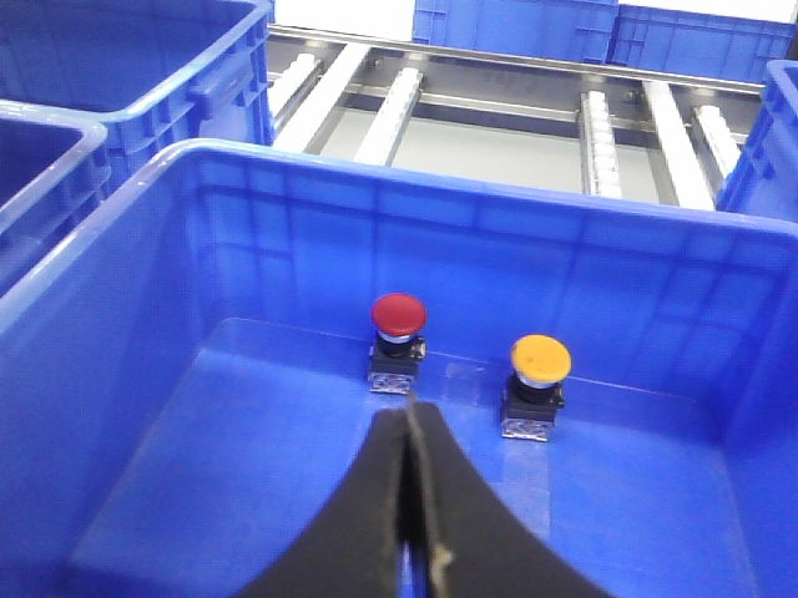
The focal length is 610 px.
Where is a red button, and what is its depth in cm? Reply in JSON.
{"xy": [397, 312], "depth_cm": 42.9}
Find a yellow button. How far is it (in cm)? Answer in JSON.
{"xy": [541, 358], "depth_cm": 40.3}
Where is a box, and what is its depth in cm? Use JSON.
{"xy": [187, 404], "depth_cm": 45.3}
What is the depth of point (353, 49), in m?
1.036
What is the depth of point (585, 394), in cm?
48.1
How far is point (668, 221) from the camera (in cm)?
39.2
